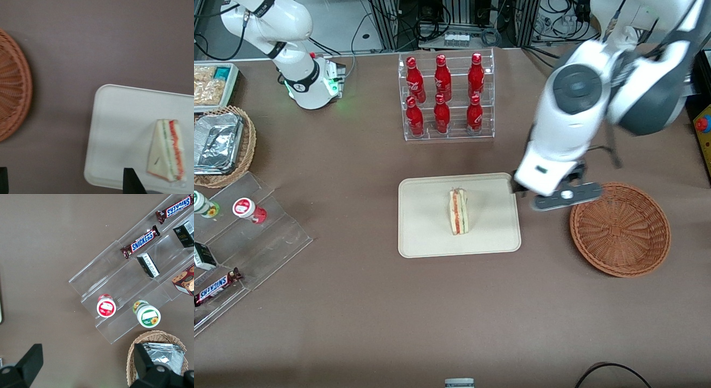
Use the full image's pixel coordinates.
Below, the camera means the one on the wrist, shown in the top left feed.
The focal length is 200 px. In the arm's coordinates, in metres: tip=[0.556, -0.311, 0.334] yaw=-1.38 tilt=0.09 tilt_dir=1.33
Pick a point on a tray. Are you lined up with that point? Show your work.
Tray: pixel (120, 135)
Where the gripper would land: (86, 111)
Error right in the image ≈ 0.086 m
Error up in the image ≈ -0.062 m
Image right, in the arm's axes = (cos(yaw), sin(yaw)) = (cos(-1.38), sin(-1.38)) = (0.190, -0.982)
Image up, in the arm's axes = (-sin(yaw), cos(yaw)) = (0.982, 0.190)
Move = error right × image right + error up × image up = 0.086 × (0.190, -0.982) + (-0.062) × (0.982, 0.190) = (-0.045, -0.096) m
New position = tip + move = (0.556, -0.311) + (-0.045, -0.096) = (0.511, -0.407) m
Distance to move = √((-0.045)² + (-0.096)²) = 0.106 m
Lined up (within 0.02 m)? 0.106 ≥ 0.02, so no
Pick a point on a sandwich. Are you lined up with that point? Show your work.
Sandwich: pixel (166, 150)
Where the gripper would land: (86, 111)
Error right in the image ≈ 0.180 m
Error up in the image ≈ -0.083 m
Image right, in the arm's axes = (cos(yaw), sin(yaw)) = (cos(-1.38), sin(-1.38)) = (0.190, -0.982)
Image up, in the arm's axes = (-sin(yaw), cos(yaw)) = (0.982, 0.190)
Move = error right × image right + error up × image up = 0.180 × (0.190, -0.982) + (-0.083) × (0.982, 0.190) = (-0.047, -0.193) m
New position = tip + move = (0.556, -0.311) + (-0.047, -0.193) = (0.509, -0.504) m
Distance to move = √((-0.047)² + (-0.193)²) = 0.199 m
Lined up (within 0.02 m)? 0.199 ≥ 0.02, so no
